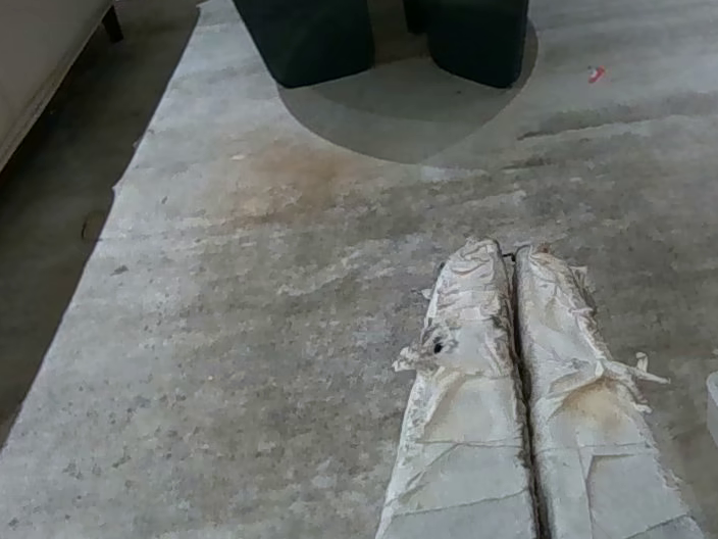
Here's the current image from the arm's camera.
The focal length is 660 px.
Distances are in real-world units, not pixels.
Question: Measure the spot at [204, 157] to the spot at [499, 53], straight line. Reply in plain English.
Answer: About 640mm.

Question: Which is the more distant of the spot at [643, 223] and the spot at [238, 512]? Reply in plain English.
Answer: It's the spot at [643, 223].

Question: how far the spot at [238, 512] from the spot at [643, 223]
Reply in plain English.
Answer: Roughly 736mm.

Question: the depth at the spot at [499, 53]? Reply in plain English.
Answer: Somewhere near 1353mm.

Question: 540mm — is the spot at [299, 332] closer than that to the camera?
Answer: No

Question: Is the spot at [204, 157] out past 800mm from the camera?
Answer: Yes

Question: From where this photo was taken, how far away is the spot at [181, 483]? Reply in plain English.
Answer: 853mm, roughly.

